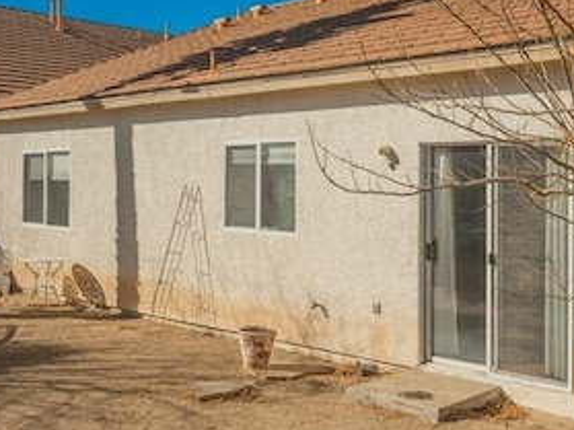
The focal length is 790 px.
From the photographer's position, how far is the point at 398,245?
8793 mm

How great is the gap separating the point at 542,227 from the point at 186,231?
5.77m

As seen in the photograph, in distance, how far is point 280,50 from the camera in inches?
448

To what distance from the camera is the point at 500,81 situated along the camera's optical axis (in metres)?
7.68

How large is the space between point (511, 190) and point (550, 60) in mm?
1418

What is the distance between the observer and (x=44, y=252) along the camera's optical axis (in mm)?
14820

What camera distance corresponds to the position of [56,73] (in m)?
21.9

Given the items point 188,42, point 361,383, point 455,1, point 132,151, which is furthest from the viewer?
point 188,42

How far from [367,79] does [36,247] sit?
8575mm

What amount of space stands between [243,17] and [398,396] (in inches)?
431

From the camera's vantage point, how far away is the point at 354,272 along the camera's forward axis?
9314mm

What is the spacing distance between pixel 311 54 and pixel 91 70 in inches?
295

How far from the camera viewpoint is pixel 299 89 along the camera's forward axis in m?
9.81

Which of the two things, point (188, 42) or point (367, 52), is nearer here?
point (367, 52)

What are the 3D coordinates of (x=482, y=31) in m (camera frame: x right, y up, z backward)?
(2.03, 1.90, -8.08)

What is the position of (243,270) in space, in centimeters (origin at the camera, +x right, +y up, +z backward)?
(-58, -74, -1088)

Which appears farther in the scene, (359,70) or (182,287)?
(182,287)

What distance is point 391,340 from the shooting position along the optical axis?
897 centimetres

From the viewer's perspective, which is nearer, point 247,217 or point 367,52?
point 367,52

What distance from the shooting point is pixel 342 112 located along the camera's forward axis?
935 centimetres

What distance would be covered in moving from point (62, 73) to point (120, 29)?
7.03 metres

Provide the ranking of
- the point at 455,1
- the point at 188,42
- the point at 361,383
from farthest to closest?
1. the point at 188,42
2. the point at 455,1
3. the point at 361,383

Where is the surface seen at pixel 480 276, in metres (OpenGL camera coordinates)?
(1.99, -0.63, -8.17)
